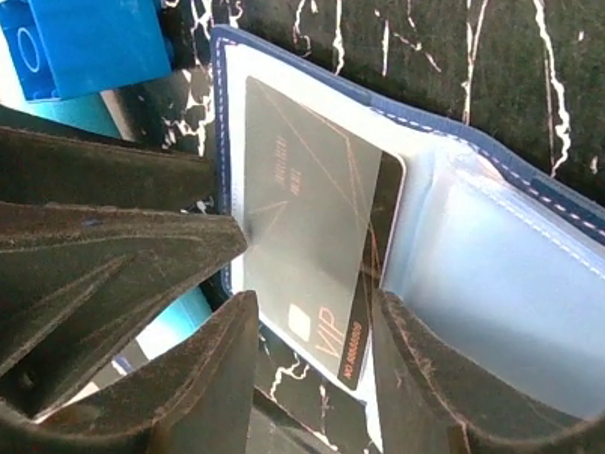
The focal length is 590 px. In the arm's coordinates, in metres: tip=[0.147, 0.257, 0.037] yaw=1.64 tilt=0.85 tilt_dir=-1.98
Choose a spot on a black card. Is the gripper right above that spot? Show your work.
Black card: at (321, 185)
Going straight down, the gripper lands at: (353, 284)
Offset right in the picture ≈ -0.010 m
Offset up in the picture ≈ 0.026 m
Picture right, in the arm's axes = (cos(yaw), sin(yaw)) = (cos(1.64), sin(1.64)) = (-0.069, 0.998)
Picture up, in the arm's axes = (-sin(yaw), cos(yaw)) = (-0.998, -0.069)
Move = offset right × picture right + offset up × picture up = -0.010 × (-0.069, 0.998) + 0.026 × (-0.998, -0.069) = (-0.025, -0.012) m
Goal = tip + move = (0.147, 0.257) + (-0.025, -0.012) = (0.122, 0.245) m
Distance to move = √((-0.025)² + (-0.012)²) = 0.028 m
Lined up (within 0.02 m)? 0.028 ≥ 0.02, so no
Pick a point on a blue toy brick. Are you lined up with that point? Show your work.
Blue toy brick: at (83, 35)
Going straight down, the gripper lands at: (353, 284)
Offset right in the picture ≈ -0.088 m
Offset up in the picture ≈ 0.055 m
Picture right, in the arm's axes = (cos(yaw), sin(yaw)) = (cos(1.64), sin(1.64)) = (-0.069, 0.998)
Picture up, in the arm's axes = (-sin(yaw), cos(yaw)) = (-0.998, -0.069)
Move = offset right × picture right + offset up × picture up = -0.088 × (-0.069, 0.998) + 0.055 × (-0.998, -0.069) = (-0.049, -0.092) m
Goal = tip + move = (0.147, 0.257) + (-0.049, -0.092) = (0.098, 0.165) m
Distance to move = √((-0.049)² + (-0.092)²) = 0.104 m
Lined up (within 0.02 m)? 0.104 ≥ 0.02, so no
